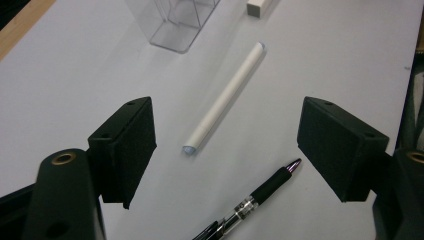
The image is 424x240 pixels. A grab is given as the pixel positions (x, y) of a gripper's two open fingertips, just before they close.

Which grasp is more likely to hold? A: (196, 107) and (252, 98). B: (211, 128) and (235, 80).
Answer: A

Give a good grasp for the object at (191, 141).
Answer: [[215, 90], [241, 103]]

